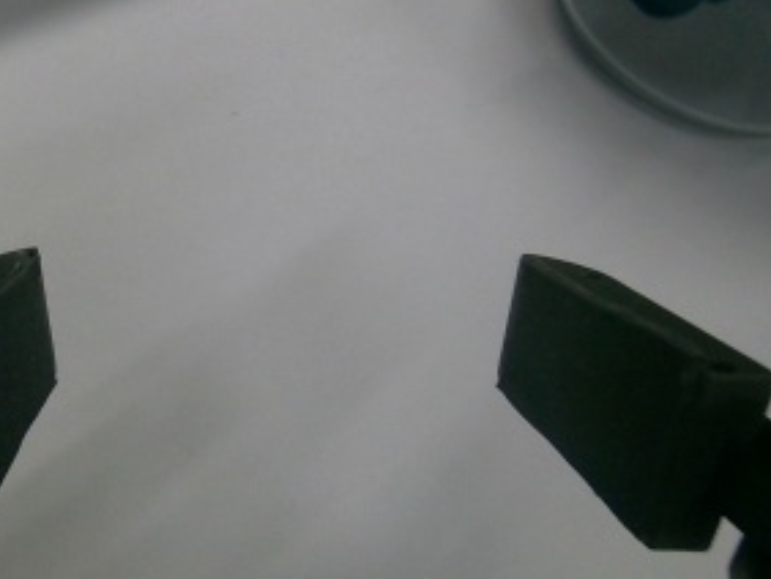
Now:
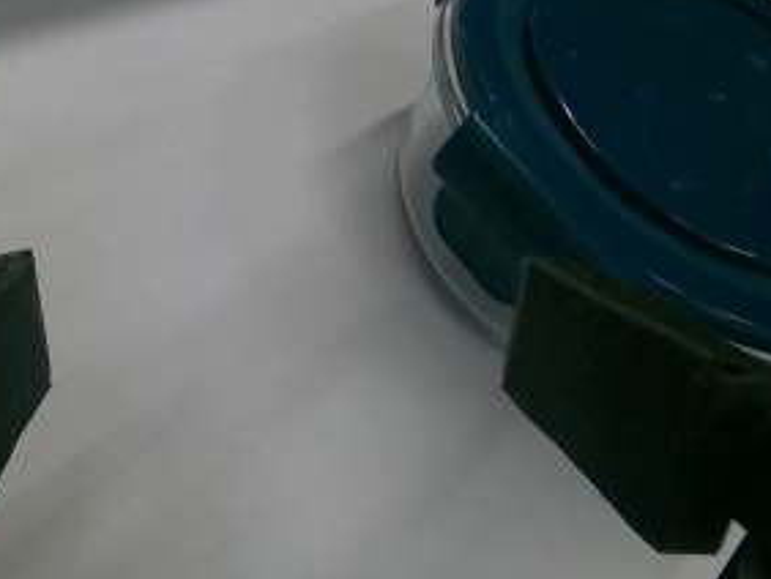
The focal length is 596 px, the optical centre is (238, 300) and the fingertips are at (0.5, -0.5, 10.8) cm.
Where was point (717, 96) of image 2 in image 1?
out of view
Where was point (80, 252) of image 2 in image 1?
[141, 236]
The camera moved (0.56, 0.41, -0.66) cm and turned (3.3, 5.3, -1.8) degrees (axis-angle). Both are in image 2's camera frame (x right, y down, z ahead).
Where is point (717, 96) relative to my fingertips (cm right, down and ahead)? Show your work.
Match in image 1: out of view, so can't triangulate
Depth by eye ~ 15.8 cm
Right of the camera ~ 12.9 cm
Down from the camera ~ -5.5 cm
Offset = (right, down, depth) - fingertips = (12.9, -5.5, 15.8) - (0.5, -0.5, 10.8) = (12.4, -5.0, 5.0) cm
Between the fingers? no
